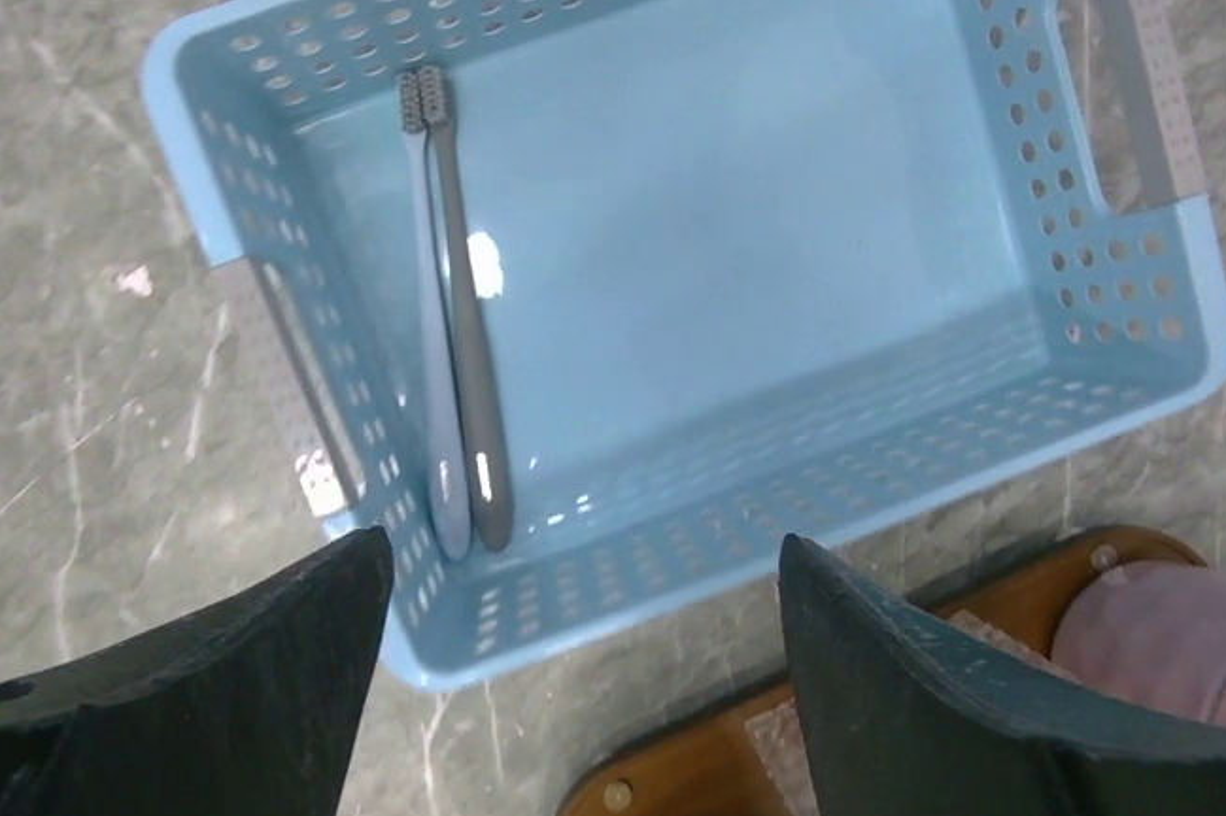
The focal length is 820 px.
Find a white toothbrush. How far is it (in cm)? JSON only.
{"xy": [448, 465], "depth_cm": 32.1}
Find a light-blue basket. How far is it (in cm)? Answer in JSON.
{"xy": [837, 310], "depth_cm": 33.5}
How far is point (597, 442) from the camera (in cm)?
33.2
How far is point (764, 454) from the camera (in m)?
0.340
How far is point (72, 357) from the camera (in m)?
0.309
